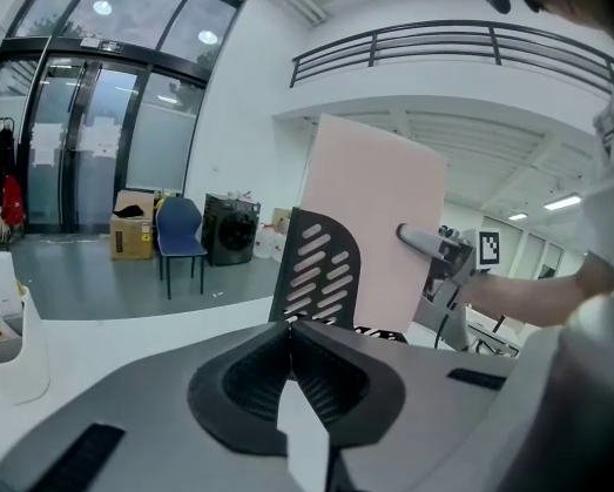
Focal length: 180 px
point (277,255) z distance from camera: 287.9 cm
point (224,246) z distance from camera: 203.9 cm
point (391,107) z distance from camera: 171.6 cm
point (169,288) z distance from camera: 125.8 cm
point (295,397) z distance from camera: 26.9 cm
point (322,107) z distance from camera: 210.8 cm
